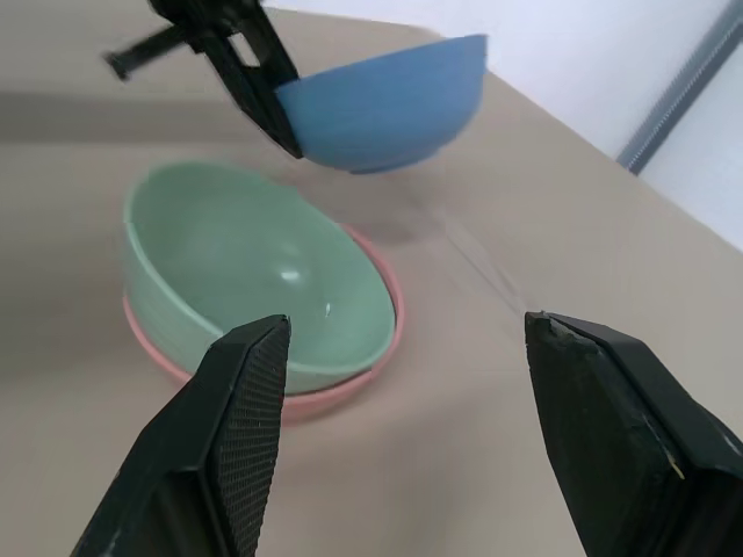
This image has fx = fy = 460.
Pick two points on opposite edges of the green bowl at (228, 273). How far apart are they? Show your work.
Real span ~ 14.1 cm
Edges: (125, 252), (392, 308)
Span in pixels = sqrt((392 - 125)**2 + (308 - 252)**2) = 273 px
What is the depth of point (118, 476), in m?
0.058
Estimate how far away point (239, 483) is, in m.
0.066
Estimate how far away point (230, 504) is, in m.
0.063
